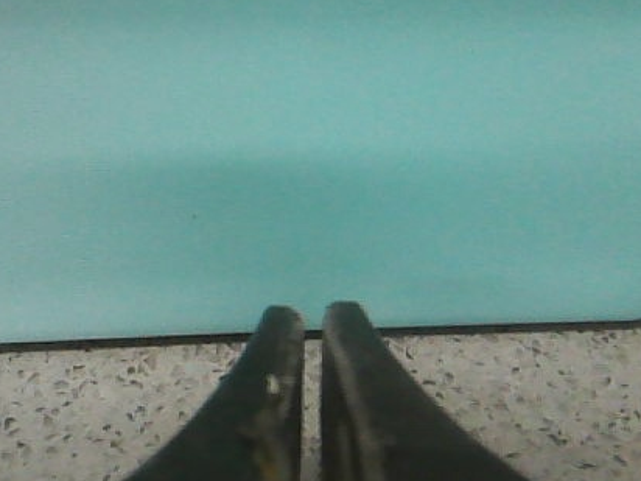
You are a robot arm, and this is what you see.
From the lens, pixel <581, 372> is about 180 millimetres away.
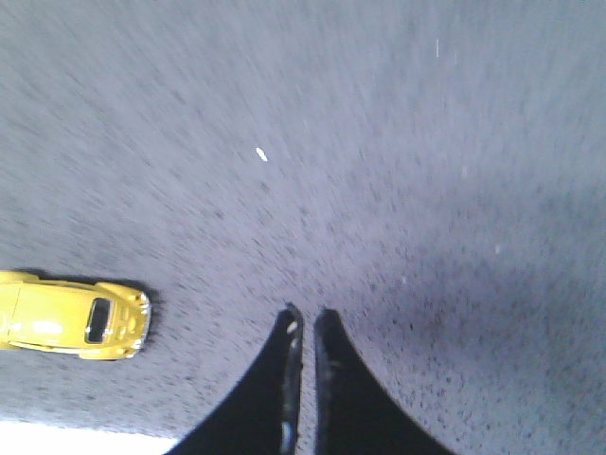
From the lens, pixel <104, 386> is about 299 millimetres away.
